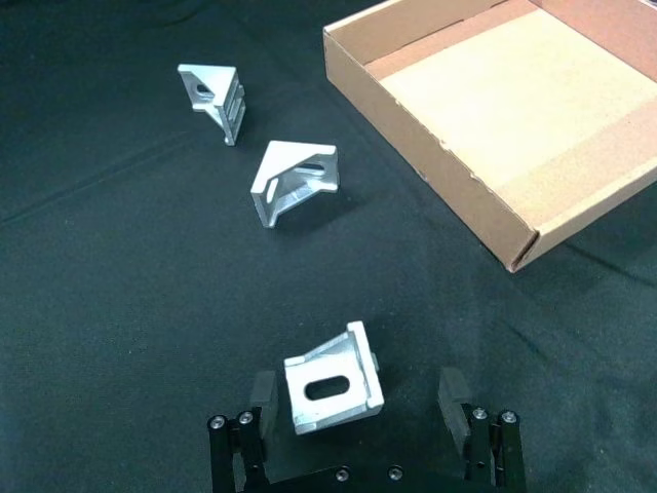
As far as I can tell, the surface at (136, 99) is 30.9 cm from the camera.
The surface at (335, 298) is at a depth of 22.4 cm.
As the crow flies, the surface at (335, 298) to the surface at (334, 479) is 12.4 cm.
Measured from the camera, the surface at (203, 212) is 25.5 cm away.
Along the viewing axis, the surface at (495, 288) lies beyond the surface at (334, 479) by 11.8 cm.
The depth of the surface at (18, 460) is 19.1 cm.
